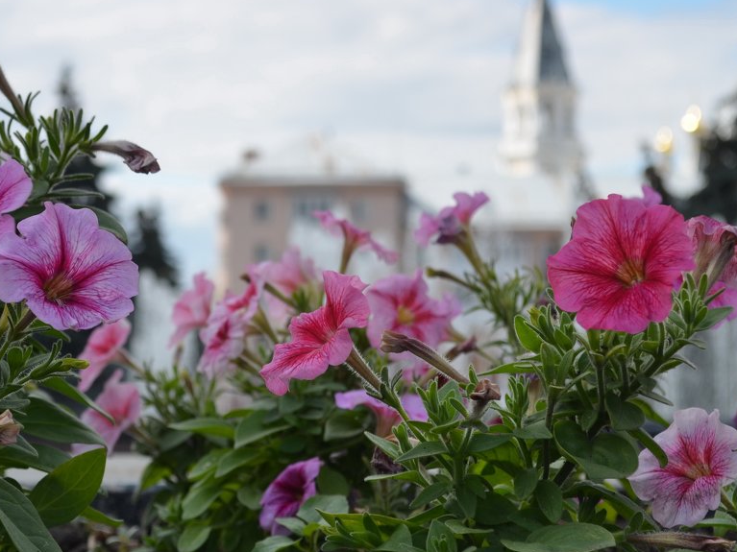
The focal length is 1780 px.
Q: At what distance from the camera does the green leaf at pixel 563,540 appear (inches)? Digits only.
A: 32.3
